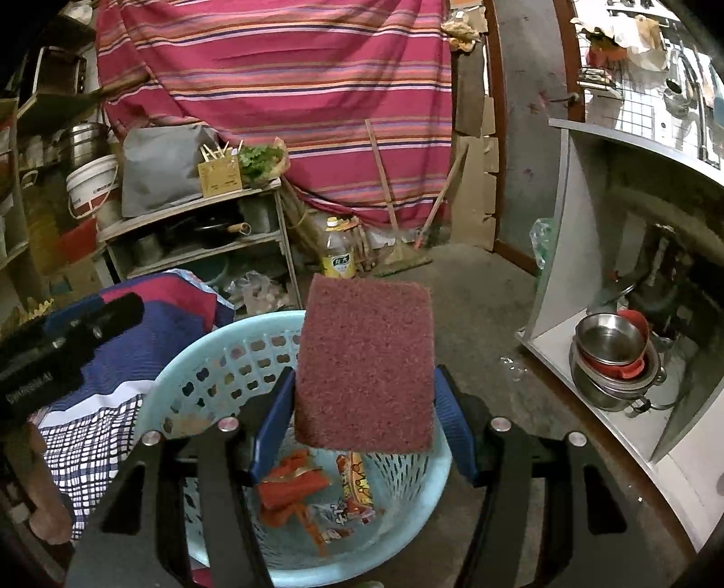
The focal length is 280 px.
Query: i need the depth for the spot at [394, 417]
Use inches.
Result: 4.1
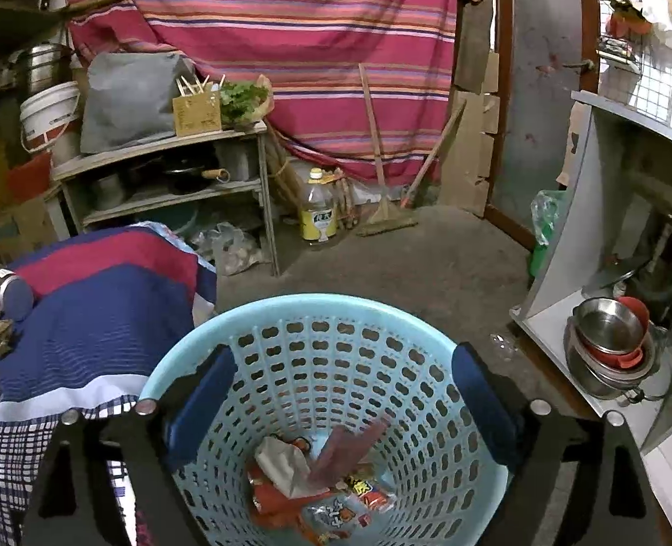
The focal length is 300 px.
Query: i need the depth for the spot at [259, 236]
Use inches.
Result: 46.8
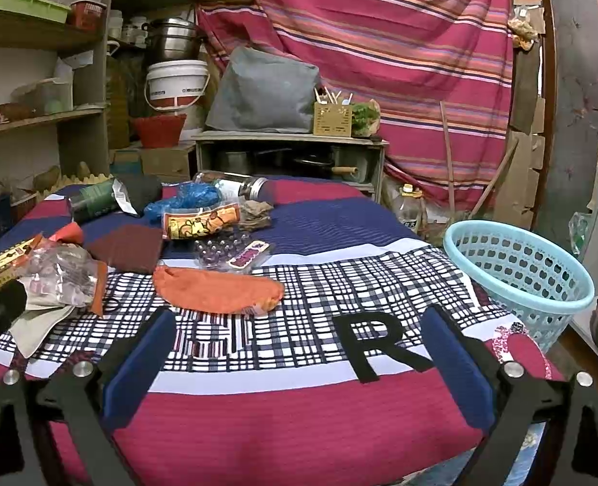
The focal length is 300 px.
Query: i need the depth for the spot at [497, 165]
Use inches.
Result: 60.5
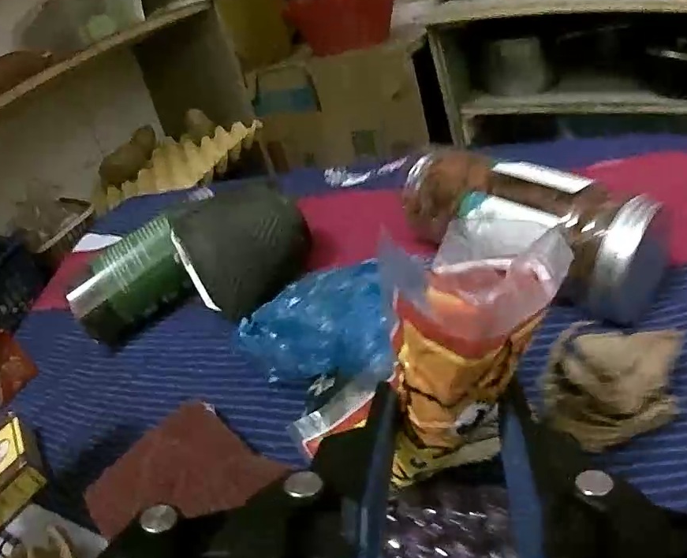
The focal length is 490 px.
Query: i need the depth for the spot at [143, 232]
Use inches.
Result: 12.6
